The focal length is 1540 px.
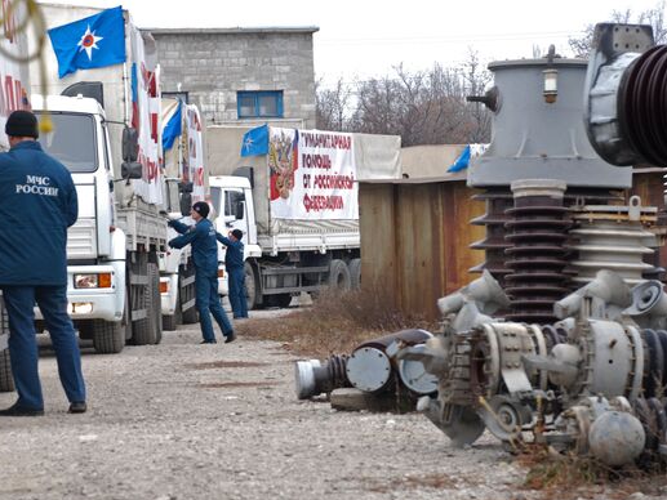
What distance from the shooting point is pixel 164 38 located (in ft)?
207

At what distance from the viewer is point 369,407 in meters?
10.0

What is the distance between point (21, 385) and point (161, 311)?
1244cm

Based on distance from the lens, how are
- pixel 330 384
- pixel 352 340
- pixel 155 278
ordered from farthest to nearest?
1. pixel 155 278
2. pixel 352 340
3. pixel 330 384

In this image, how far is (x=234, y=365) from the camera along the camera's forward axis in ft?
54.1

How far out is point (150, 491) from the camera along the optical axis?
266 inches

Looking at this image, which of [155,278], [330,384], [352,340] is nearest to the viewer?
[330,384]

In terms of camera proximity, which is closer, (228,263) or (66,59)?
(66,59)

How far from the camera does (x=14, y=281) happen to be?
10.5m

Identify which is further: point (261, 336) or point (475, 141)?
point (475, 141)

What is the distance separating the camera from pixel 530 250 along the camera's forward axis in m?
9.42

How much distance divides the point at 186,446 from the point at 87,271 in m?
8.65

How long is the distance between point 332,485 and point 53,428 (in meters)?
3.48

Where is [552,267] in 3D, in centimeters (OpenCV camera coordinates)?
(134, 11, 940)

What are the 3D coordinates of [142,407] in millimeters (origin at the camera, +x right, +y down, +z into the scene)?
(-1436, 1189, 11538)

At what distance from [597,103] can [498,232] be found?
488cm

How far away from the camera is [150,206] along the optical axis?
2099cm

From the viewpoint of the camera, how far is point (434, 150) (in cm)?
4326

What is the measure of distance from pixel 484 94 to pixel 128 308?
9491mm

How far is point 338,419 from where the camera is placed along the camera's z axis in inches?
383

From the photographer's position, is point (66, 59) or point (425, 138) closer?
point (66, 59)

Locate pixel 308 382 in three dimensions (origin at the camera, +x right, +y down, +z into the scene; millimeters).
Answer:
(-170, 915, 10623)

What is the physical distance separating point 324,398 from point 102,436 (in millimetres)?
2345
